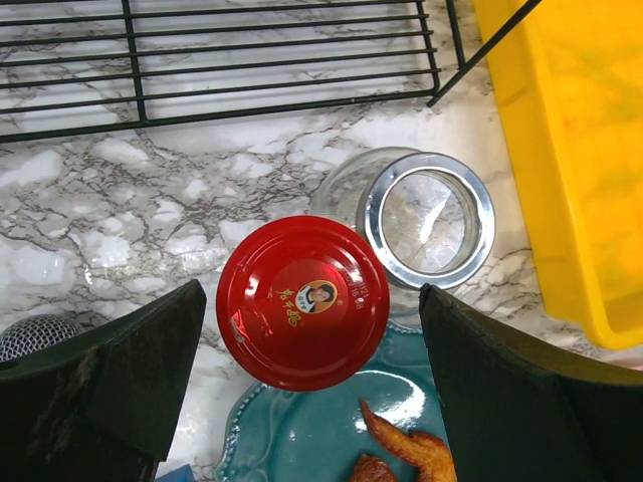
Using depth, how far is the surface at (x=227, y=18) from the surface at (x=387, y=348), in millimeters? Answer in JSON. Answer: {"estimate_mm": 262}
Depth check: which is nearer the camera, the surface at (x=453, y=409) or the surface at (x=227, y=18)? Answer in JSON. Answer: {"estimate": "surface at (x=453, y=409)"}
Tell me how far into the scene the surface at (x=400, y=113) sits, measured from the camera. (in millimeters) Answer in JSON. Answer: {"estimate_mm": 303}
